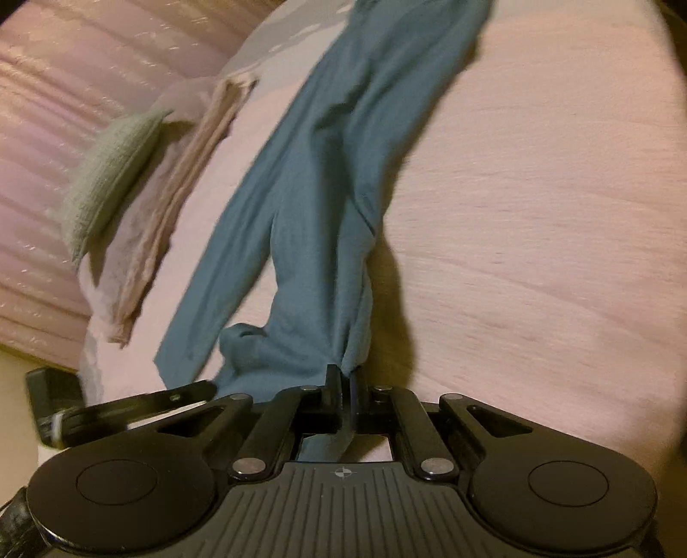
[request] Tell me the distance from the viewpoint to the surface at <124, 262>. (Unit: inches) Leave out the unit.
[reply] 23.1
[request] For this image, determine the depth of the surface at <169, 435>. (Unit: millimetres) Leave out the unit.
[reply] 61
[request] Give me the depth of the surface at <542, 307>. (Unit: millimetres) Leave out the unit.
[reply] 143
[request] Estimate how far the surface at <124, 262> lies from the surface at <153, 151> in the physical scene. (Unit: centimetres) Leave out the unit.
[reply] 26.8
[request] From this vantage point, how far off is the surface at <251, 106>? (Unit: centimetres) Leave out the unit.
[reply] 58.7
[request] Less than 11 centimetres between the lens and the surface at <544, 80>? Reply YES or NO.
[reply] NO
